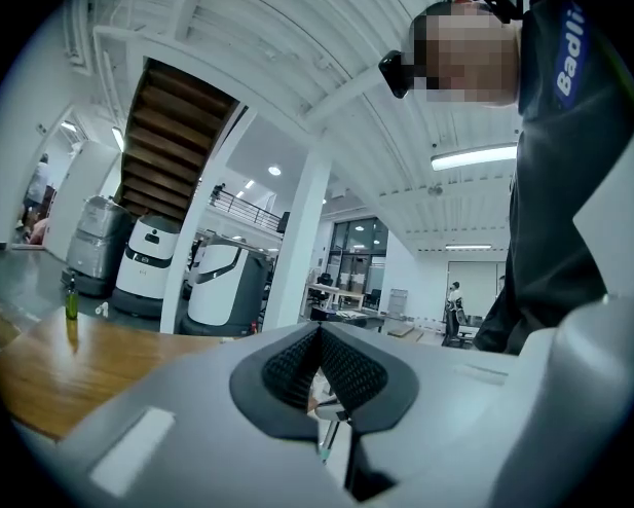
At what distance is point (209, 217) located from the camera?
17.318 feet

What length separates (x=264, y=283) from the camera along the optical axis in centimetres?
159.0

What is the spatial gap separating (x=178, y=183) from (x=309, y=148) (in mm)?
1939

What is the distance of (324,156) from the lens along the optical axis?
1.530m

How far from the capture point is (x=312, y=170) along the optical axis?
1465 millimetres

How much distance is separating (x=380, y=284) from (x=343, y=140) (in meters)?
5.674

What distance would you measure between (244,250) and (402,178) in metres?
2.397

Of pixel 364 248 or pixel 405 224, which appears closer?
pixel 405 224

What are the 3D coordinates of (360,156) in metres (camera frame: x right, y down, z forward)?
(0.591, -1.323, 1.847)

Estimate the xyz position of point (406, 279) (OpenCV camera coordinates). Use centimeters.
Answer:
(337.6, 97.9, 536.0)

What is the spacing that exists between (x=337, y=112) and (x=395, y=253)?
5681 mm

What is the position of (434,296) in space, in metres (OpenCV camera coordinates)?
(4.055, 1.523, 4.550)

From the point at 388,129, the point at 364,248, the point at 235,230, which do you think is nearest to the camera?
the point at 388,129

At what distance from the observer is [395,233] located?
3.585 m

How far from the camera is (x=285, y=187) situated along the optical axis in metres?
6.684

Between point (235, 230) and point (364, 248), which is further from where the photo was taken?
point (364, 248)

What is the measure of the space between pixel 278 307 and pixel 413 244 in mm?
4928

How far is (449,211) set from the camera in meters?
2.432

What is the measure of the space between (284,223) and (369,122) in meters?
1.675

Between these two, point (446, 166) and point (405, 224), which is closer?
point (446, 166)

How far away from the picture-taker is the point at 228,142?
1043mm

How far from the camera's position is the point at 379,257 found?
20.889 feet

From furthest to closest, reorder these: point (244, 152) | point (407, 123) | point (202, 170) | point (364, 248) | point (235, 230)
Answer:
point (364, 248), point (235, 230), point (244, 152), point (202, 170), point (407, 123)
